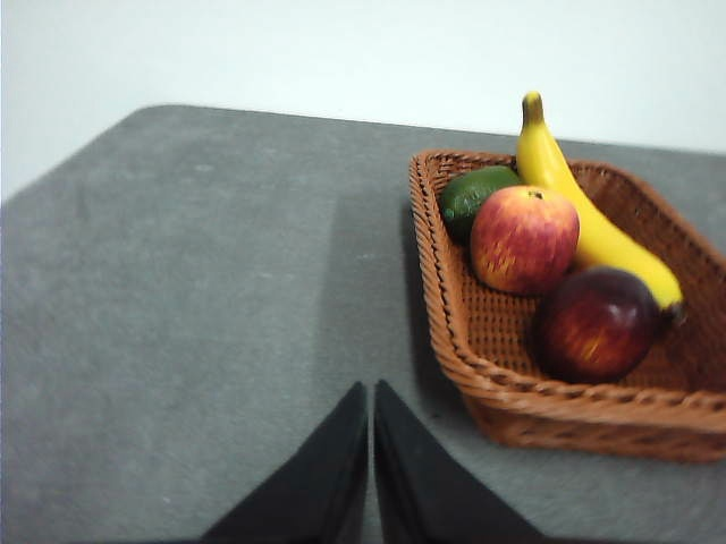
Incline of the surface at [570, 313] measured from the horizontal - 64 deg
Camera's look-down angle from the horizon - 33 deg
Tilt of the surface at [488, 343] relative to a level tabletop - 4 deg
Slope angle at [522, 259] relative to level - 88 deg
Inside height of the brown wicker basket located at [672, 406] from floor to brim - 0.052 m
